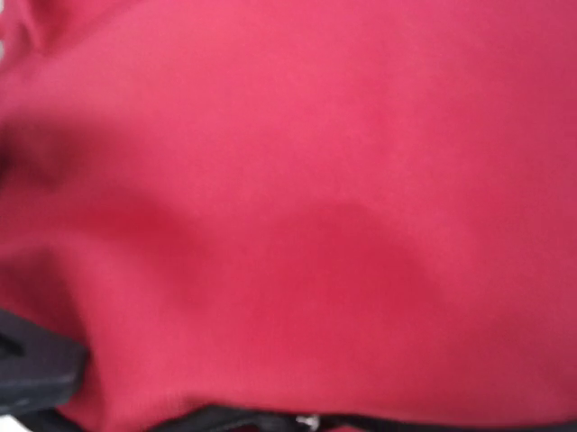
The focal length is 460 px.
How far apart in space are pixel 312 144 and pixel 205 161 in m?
0.032

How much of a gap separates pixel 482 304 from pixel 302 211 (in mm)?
54

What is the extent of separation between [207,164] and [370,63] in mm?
57

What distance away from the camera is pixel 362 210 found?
0.409ft

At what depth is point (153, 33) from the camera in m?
0.146

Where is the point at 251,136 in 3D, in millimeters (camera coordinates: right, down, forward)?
(-10, -24, 136)

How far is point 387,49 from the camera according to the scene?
13.2cm

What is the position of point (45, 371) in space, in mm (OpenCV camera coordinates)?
(-57, 37, 99)

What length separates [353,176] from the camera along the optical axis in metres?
0.128

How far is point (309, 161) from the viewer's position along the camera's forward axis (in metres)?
0.131

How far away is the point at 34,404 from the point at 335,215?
91 millimetres

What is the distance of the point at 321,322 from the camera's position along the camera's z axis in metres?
0.113

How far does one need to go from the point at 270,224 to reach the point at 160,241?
0.032m

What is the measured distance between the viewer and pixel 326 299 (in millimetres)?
116

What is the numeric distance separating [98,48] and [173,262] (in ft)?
0.270

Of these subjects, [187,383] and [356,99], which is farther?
[356,99]

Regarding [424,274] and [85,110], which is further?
[85,110]

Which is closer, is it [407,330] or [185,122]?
[407,330]

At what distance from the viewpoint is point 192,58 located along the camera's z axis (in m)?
0.144

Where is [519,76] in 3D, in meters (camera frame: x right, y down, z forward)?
(0.066, -0.039, 0.117)

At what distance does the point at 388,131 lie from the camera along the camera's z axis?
0.129 m
